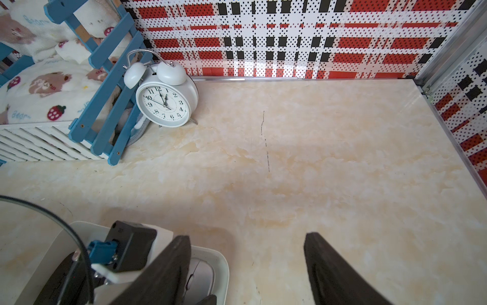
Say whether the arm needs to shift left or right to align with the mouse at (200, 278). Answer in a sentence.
Relative to the gripper, the mouse at (200, 278) is on the left.
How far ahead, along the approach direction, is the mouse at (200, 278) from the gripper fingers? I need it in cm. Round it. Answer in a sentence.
Depth-wise, along the approach, the mouse at (200, 278) lies in front of the fingers by 6 cm.
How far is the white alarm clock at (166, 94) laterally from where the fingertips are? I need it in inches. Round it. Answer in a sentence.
To be in line with the white alarm clock at (166, 94), the fingertips should slide 6 in to the left.
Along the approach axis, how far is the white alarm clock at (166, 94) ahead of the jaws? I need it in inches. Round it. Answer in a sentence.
To be level with the white alarm clock at (166, 94), the gripper must still advance 11 in.
